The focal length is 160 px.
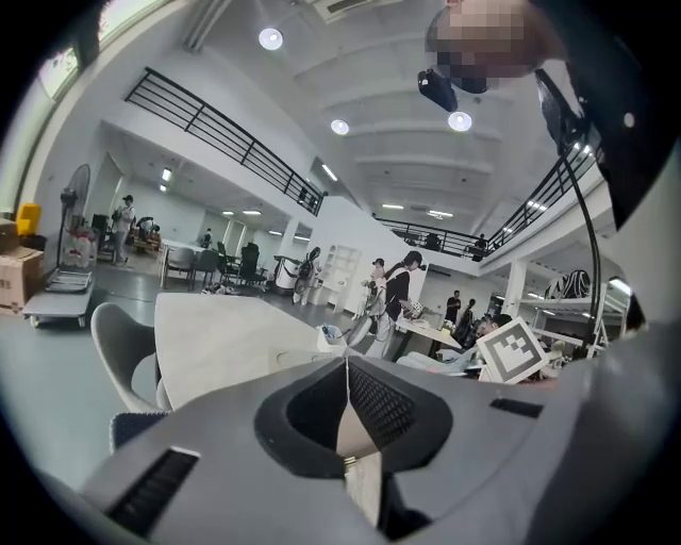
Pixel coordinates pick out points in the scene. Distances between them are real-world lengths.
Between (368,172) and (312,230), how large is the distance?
3.709m

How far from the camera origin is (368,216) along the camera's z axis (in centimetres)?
452.3

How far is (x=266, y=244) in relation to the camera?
6462mm

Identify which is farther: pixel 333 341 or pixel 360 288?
pixel 360 288

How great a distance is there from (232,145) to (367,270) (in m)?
4.683

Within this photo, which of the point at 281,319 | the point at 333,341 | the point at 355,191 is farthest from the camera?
the point at 355,191

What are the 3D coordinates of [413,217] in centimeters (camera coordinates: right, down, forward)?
(381.8, -321.6, 832.2)

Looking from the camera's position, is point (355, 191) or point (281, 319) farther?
point (355, 191)

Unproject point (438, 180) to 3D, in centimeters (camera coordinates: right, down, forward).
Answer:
(367.6, -372.1, 523.8)

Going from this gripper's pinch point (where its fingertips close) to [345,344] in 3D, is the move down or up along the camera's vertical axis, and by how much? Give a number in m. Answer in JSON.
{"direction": "down", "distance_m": 0.237}

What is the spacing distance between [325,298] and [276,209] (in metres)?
3.006

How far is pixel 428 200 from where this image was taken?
21.688 feet

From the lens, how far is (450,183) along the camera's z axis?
5.112 m

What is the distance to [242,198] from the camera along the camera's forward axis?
4.130 meters

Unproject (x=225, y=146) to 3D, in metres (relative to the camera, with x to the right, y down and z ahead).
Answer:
(-2.718, -2.906, 2.513)

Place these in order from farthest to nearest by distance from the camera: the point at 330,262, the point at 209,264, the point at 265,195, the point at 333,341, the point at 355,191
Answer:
the point at 355,191 > the point at 330,262 > the point at 265,195 > the point at 209,264 > the point at 333,341

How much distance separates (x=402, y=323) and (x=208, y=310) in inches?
68.95

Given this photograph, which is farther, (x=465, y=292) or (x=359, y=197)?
(x=359, y=197)

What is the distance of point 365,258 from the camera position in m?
4.430

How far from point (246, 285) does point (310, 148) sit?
4.765 meters

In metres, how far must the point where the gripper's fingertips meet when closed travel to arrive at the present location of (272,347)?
0.456

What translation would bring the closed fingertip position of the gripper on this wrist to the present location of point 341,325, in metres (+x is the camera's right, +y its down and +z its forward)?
(-0.104, 1.049, 3.279)

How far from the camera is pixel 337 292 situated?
455.5 centimetres

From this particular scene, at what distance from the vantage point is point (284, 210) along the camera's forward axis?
14.101 ft

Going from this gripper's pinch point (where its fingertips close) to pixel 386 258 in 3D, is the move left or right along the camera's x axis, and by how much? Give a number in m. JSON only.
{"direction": "right", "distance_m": 1.105}

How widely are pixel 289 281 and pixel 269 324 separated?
3.679 m

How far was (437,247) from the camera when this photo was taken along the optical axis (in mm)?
5270
